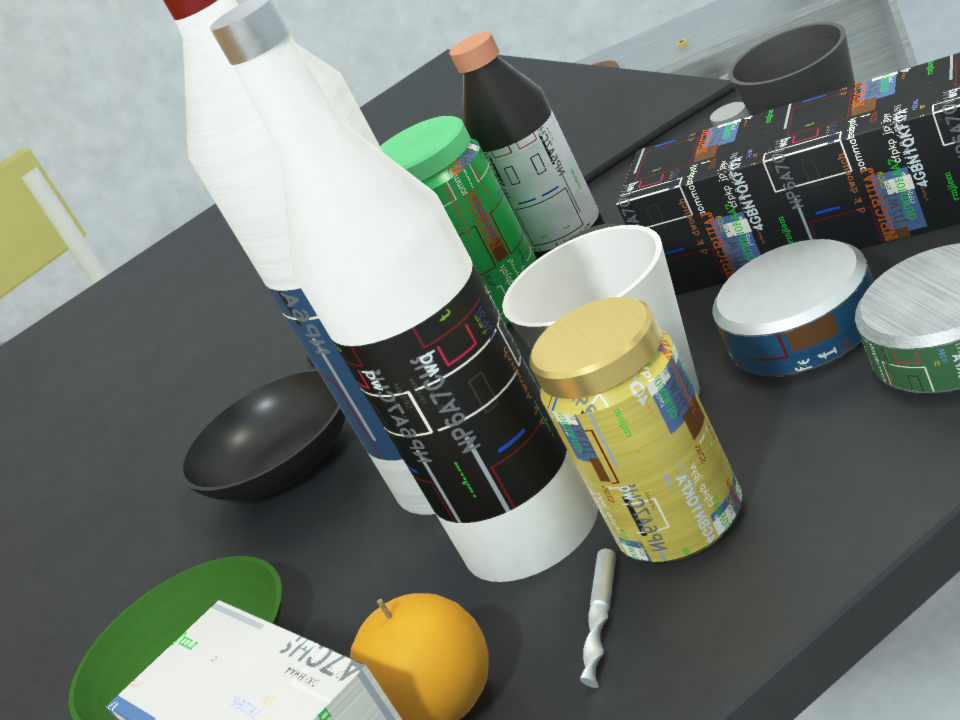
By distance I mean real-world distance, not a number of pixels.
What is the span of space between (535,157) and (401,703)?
1.434ft

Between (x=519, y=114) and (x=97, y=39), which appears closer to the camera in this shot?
(x=519, y=114)

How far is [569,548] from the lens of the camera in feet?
2.392

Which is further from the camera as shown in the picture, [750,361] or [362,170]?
[750,361]

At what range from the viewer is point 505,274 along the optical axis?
0.941 meters

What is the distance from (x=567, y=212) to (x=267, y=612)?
1.147ft

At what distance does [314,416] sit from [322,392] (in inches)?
0.66

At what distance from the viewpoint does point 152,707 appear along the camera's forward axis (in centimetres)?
64.2

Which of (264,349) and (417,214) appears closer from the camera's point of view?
(417,214)

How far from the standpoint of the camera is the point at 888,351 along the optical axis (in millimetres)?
700

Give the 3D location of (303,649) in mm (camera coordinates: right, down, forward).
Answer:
(-75, 123, 627)

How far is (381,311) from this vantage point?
0.656m

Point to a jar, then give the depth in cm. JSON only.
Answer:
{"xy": [636, 429], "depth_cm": 64.5}

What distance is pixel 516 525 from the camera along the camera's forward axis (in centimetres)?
71.4

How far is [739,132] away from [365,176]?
31.0 centimetres

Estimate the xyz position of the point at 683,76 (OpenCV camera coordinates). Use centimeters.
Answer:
(16.4, -22.9, 118.7)

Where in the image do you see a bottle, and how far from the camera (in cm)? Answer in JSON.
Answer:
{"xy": [523, 146], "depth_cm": 95.7}

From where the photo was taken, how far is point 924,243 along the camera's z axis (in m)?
0.819

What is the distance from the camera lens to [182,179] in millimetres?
3958
